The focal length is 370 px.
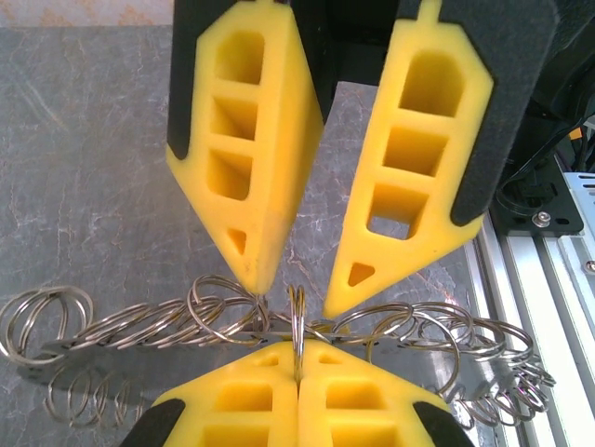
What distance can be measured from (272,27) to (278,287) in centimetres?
24.5

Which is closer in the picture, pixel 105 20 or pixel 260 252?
pixel 260 252

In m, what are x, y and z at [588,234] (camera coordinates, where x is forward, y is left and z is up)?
(0.310, -0.252, -0.008)

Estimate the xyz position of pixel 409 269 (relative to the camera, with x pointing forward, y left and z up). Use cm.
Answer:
(7.4, -2.4, -0.9)

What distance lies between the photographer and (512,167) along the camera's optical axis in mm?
330

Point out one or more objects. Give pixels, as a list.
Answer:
- keyring (140,321)

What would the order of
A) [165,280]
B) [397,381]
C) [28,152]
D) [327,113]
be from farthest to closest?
[28,152] > [165,280] > [327,113] > [397,381]

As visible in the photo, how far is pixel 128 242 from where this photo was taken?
1.085 feet

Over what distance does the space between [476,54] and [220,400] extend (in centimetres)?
7.8

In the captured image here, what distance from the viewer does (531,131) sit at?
12.03 inches

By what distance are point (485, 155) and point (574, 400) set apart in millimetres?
268

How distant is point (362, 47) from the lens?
4.25 inches

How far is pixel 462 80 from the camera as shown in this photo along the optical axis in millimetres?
64

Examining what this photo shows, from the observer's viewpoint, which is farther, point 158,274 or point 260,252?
point 158,274

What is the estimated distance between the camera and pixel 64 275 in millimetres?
315

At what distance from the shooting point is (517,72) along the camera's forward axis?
0.06 meters

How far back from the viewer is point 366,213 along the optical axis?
7.4 centimetres

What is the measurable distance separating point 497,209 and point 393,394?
0.30 m
